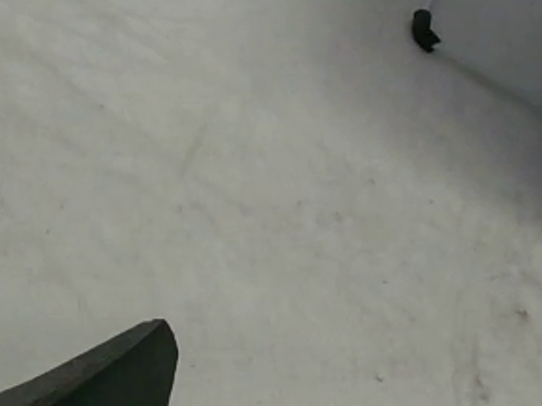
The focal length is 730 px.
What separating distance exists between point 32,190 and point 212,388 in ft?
0.325

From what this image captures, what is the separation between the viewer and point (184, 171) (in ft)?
1.028

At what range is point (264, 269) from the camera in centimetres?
30.1

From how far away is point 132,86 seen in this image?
327 millimetres

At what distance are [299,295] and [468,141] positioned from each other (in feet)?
0.466

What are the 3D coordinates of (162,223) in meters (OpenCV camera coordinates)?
(-0.041, 0.009, 0.297)

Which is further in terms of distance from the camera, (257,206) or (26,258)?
(257,206)

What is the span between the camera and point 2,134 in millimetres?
296

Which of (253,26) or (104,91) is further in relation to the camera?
(253,26)

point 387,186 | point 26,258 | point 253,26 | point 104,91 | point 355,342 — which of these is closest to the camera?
point 26,258

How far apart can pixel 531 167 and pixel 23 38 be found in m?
0.255

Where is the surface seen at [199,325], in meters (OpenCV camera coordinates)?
(-0.026, 0.046, 0.280)

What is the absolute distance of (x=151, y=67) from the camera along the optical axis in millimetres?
336

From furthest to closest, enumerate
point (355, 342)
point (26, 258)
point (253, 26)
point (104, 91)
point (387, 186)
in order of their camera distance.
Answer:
1. point (253, 26)
2. point (387, 186)
3. point (104, 91)
4. point (355, 342)
5. point (26, 258)

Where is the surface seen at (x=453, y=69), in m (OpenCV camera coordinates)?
(0.103, -0.075, 0.405)

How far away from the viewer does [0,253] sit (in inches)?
10.69

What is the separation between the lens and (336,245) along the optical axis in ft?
1.045

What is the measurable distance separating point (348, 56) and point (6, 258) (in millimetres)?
196

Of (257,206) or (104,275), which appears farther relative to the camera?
(257,206)

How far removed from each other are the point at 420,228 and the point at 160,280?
0.411ft

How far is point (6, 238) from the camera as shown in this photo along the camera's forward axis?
27.5 centimetres

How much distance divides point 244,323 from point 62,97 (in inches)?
4.62

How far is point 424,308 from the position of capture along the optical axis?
0.317 meters
